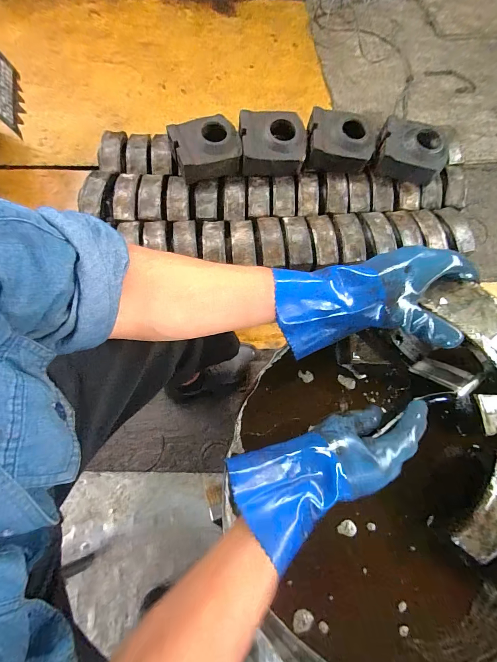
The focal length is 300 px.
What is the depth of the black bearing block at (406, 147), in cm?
89.7
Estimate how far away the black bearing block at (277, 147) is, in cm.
89.3
